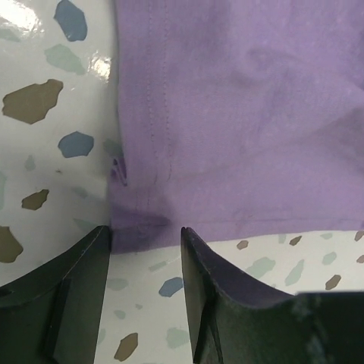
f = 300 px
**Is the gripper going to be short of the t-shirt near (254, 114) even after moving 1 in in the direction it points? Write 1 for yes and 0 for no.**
1

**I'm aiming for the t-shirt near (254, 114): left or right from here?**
Right

